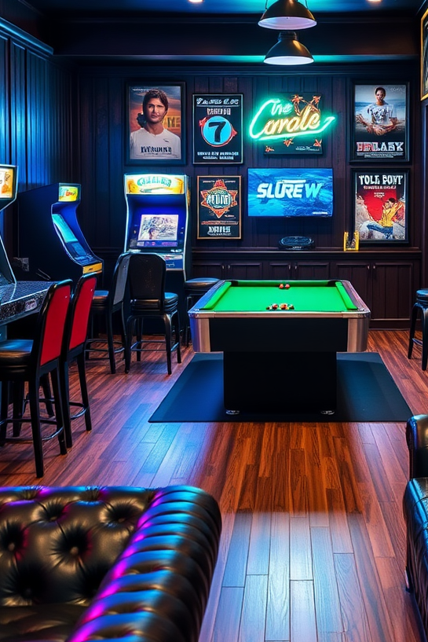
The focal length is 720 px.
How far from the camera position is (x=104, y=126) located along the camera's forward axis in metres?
8.58

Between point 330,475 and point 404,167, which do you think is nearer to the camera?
point 330,475

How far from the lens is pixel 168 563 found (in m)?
1.65

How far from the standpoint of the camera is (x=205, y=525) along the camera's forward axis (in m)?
1.91

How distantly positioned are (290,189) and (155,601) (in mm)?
7307

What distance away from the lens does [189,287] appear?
7.69 m

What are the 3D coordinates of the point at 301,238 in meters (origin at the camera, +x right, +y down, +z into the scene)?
(1.03, -0.98, 8.42)

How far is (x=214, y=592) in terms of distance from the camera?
300cm

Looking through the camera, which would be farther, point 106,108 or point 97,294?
point 106,108

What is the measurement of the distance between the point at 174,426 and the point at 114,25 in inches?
192

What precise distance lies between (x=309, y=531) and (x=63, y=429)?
6.16ft

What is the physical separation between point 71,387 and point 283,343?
2.36m

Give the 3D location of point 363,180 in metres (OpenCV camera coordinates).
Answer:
(1.78, -1.67, 8.34)

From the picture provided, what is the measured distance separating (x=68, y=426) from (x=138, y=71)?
204 inches

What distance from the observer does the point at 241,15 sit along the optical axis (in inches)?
300

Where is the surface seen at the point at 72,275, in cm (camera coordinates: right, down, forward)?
(-133, -45, 701)

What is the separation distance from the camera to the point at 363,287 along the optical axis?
846 centimetres

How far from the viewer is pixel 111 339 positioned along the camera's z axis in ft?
22.2

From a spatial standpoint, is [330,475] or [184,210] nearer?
[330,475]

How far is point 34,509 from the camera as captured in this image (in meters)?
2.15

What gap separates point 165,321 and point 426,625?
176 inches

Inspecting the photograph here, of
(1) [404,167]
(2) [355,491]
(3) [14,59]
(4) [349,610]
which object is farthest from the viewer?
(1) [404,167]

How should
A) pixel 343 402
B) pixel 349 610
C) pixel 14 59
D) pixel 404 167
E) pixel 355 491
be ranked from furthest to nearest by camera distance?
pixel 404 167
pixel 14 59
pixel 343 402
pixel 355 491
pixel 349 610
